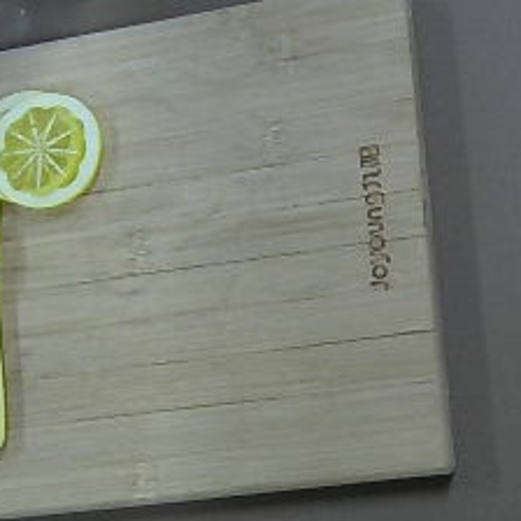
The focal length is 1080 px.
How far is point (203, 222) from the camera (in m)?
0.518
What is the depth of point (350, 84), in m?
0.514
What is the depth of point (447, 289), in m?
0.504
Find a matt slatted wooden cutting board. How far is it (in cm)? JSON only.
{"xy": [222, 317], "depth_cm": 50.8}
